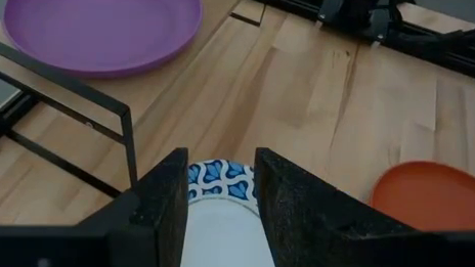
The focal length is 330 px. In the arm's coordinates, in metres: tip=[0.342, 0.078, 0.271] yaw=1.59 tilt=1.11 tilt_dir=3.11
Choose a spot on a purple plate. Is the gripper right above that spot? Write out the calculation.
Purple plate: at (102, 12)
Spot straight below the gripper: below the picture
Offset right in the picture ≈ -0.103 m
Offset up in the picture ≈ 0.264 m
Picture right, in the arm's axes = (cos(yaw), sin(yaw)) = (cos(1.59), sin(1.59)) = (-0.019, 1.000)
Picture up, in the arm's axes = (-sin(yaw), cos(yaw)) = (-1.000, -0.019)
Move = offset right × picture right + offset up × picture up = -0.103 × (-0.019, 1.000) + 0.264 × (-1.000, -0.019) = (-0.262, -0.108) m
Goal = tip + move = (0.342, 0.078) + (-0.262, -0.108) = (0.080, -0.030) m
Distance to move = √((-0.262)² + (-0.108)²) = 0.283 m
Lined up (within 0.02 m)? 0.283 ≥ 0.02, so no
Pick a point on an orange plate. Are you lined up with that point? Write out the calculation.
Orange plate: at (427, 193)
Spot straight below the gripper: below the picture
Offset right in the picture ≈ 0.319 m
Offset up in the picture ≈ 0.153 m
Picture right, in the arm's axes = (cos(yaw), sin(yaw)) = (cos(1.59), sin(1.59)) = (-0.019, 1.000)
Picture up, in the arm's axes = (-sin(yaw), cos(yaw)) = (-1.000, -0.019)
Move = offset right × picture right + offset up × picture up = 0.319 × (-0.019, 1.000) + 0.153 × (-1.000, -0.019) = (-0.159, 0.316) m
Goal = tip + move = (0.342, 0.078) + (-0.159, 0.316) = (0.183, 0.394) m
Distance to move = √((-0.159)² + 0.316²) = 0.354 m
Lined up (within 0.02 m)? 0.354 ≥ 0.02, so no
